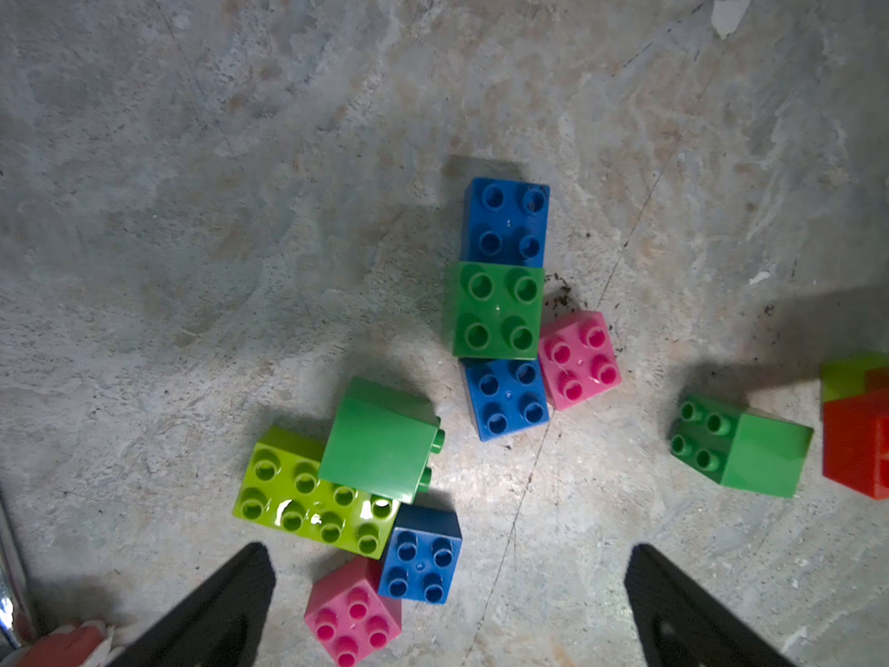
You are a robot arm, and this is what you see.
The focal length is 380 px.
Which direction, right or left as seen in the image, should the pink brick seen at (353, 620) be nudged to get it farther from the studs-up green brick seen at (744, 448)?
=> left
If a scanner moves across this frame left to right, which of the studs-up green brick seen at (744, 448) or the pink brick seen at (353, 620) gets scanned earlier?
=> the pink brick
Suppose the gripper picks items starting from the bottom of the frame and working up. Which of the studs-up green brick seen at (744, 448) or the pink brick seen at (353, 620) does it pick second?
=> the studs-up green brick
